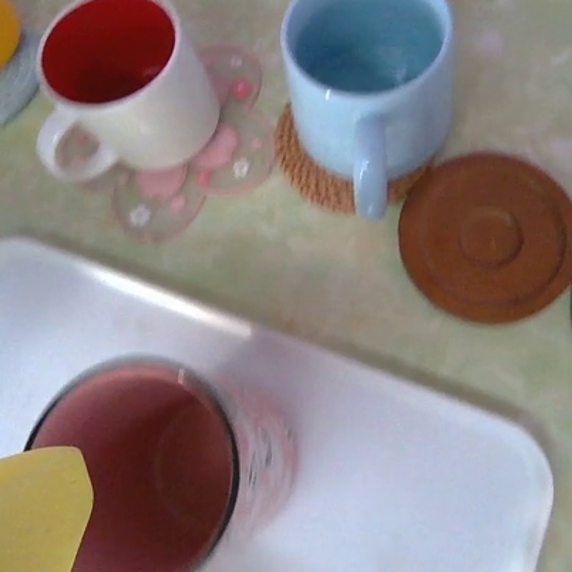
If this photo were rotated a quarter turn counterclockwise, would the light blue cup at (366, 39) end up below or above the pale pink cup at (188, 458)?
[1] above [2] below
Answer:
1
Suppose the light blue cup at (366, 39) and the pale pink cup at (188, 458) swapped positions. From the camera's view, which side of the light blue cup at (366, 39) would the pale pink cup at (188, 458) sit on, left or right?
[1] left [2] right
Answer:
2
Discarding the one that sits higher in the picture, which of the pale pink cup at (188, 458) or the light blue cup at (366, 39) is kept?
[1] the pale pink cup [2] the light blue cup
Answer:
1
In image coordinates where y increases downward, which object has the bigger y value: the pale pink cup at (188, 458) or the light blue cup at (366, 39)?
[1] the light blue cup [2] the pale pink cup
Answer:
2
